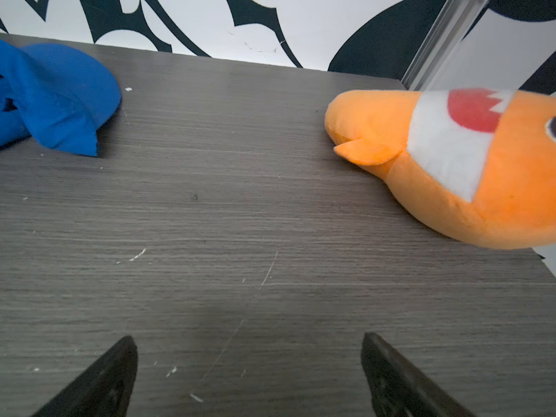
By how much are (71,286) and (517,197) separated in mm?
265

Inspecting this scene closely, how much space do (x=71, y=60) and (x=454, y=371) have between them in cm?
41.6

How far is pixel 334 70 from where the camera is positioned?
428 millimetres

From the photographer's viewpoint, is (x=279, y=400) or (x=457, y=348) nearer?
(x=279, y=400)

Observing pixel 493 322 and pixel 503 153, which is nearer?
pixel 503 153

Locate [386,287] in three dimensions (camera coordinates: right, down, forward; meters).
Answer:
(0.077, 0.054, 0.180)

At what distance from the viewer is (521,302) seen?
0.649 feet

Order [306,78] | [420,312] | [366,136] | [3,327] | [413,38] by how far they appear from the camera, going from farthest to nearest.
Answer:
1. [413,38]
2. [306,78]
3. [366,136]
4. [420,312]
5. [3,327]

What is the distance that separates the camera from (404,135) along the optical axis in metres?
0.187

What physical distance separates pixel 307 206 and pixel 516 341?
6.45 inches

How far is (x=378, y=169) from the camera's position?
0.206 meters

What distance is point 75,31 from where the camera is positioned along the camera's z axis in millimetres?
324

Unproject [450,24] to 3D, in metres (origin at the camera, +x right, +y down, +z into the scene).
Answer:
(0.249, -0.253, 0.379)

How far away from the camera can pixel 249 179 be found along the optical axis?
215 mm

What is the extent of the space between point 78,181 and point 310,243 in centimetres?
19.5

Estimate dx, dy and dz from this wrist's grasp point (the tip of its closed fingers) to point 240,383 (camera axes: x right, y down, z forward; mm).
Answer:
(-8, 38, 32)

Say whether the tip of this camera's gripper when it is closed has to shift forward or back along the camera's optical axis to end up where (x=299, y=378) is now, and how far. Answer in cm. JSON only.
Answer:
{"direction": "forward", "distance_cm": 4.0}

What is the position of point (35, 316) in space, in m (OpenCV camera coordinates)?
(-0.139, 0.058, 0.118)

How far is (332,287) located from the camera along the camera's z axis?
17.0 cm

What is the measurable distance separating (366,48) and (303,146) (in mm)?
268

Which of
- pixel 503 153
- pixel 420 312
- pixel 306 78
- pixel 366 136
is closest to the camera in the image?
pixel 503 153

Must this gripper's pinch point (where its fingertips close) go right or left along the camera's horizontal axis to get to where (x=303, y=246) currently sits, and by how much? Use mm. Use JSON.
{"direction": "right", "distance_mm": 31}

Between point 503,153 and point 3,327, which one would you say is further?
point 503,153

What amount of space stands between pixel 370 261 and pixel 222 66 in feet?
1.064

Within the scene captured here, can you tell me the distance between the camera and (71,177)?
17.5 cm

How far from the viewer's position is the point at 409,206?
208 millimetres

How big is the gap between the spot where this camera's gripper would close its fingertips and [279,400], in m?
0.056
